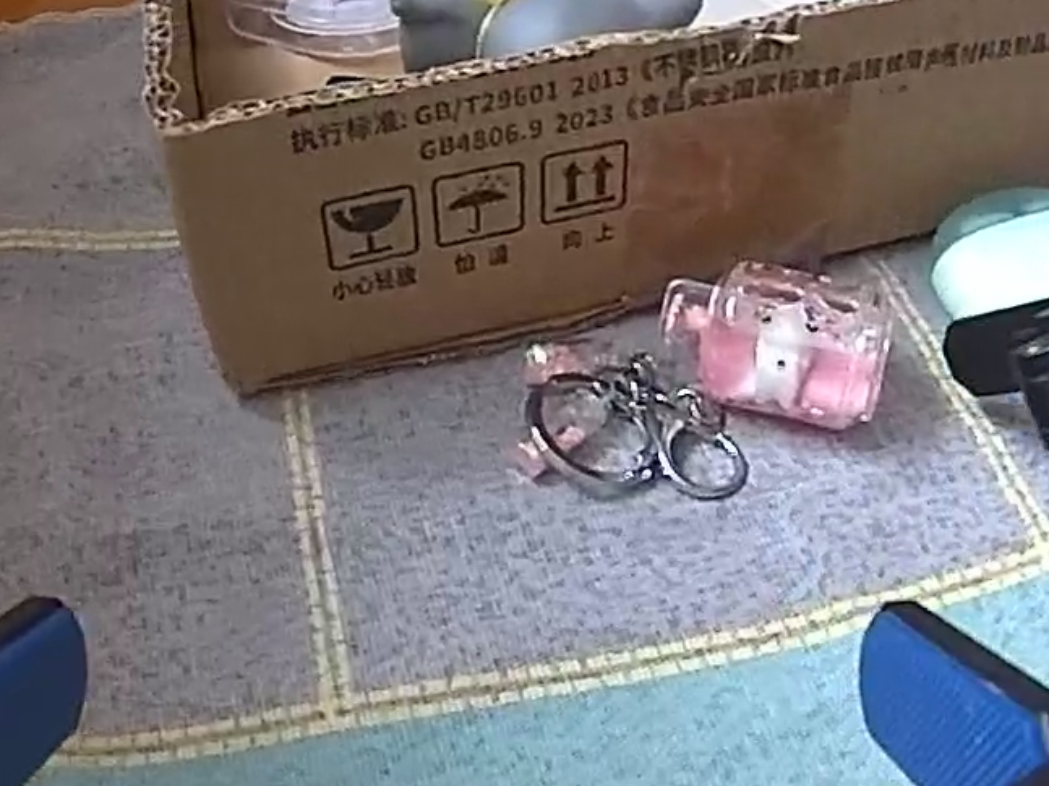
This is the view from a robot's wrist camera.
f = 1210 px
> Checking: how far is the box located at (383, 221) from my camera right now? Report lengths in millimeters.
About 259 mm.
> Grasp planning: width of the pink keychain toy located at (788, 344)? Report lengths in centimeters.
About 3.3 cm.
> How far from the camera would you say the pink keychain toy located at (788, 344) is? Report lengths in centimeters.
About 26.0 cm.
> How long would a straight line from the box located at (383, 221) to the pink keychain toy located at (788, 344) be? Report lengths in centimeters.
About 9.2 cm.
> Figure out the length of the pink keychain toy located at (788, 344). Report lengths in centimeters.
About 5.1 cm.
